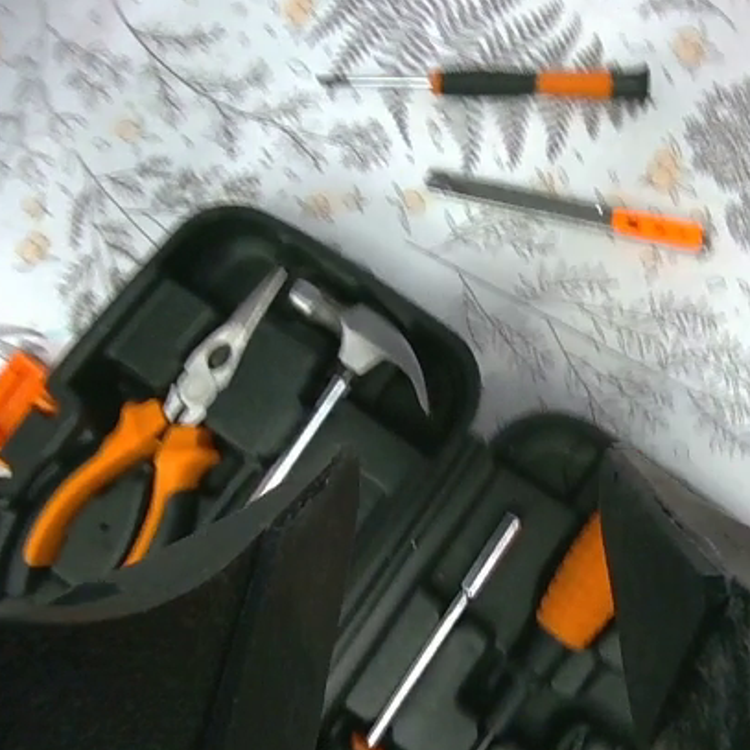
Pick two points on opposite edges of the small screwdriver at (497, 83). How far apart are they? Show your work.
True size: about 14.3 cm
Edges: (321, 83), (647, 83)
Size in the image = 647 - 321 = 326 px
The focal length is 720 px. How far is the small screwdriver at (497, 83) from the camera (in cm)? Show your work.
Depth = focal length * true size / size in the image = 720 * 14.3 / 326 = 31.6 cm
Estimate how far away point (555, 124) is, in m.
0.317
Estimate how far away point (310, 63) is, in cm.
32.4
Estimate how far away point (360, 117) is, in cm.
32.0
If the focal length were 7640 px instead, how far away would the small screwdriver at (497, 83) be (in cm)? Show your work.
Depth = focal length * true size / size in the image = 7640 * 14.3 / 326 = 335.1 cm
